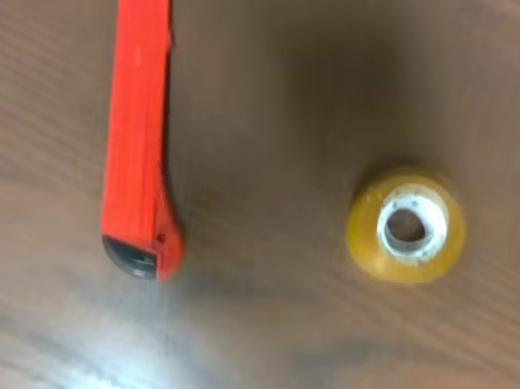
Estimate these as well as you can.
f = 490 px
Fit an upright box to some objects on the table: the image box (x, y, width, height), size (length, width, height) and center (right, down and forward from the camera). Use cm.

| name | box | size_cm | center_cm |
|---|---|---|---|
| yellow tape roll | [347, 167, 119, 117] | [5.7, 5.6, 2.1] | [7.1, 1.8, 24.7] |

